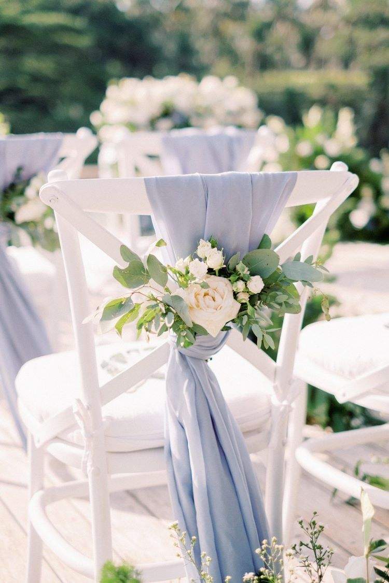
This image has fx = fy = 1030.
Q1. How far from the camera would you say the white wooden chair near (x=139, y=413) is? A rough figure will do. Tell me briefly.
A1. Maybe 1.5 m.

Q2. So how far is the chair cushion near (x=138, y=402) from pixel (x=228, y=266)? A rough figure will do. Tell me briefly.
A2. Roughly 0.3 m in a straight line.

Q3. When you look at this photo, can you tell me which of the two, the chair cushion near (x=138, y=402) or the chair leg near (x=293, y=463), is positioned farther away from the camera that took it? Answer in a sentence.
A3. The chair leg is deeper.

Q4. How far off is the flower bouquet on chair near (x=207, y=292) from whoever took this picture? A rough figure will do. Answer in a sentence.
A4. It's about 1.3 m away.

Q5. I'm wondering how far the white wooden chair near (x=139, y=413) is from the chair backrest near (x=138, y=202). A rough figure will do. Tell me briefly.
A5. Estimated: 0.3 m.

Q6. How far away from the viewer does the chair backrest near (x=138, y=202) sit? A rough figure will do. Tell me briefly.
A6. Estimated at 1.4 m.

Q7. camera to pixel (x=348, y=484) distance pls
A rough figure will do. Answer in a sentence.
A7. It's roughly 1.6 m from the lens.

